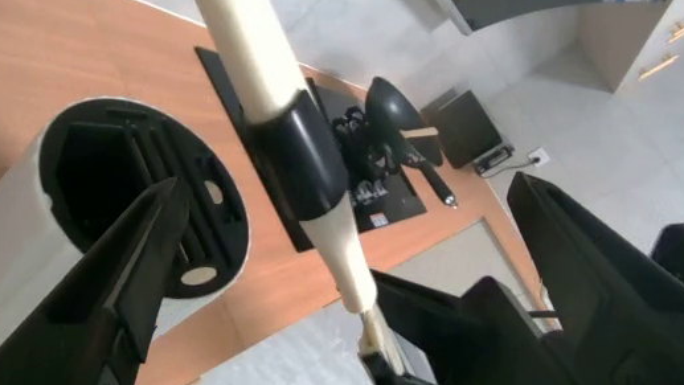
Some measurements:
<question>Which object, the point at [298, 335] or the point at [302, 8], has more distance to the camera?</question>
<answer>In terms of distance to the camera, between the point at [298, 335] and the point at [302, 8] the larger belongs to the point at [298, 335].</answer>
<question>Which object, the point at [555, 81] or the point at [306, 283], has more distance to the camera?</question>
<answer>In terms of distance to the camera, between the point at [555, 81] and the point at [306, 283] the larger belongs to the point at [555, 81].</answer>
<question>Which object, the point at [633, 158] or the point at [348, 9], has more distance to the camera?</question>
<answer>In terms of distance to the camera, between the point at [633, 158] and the point at [348, 9] the larger belongs to the point at [633, 158].</answer>
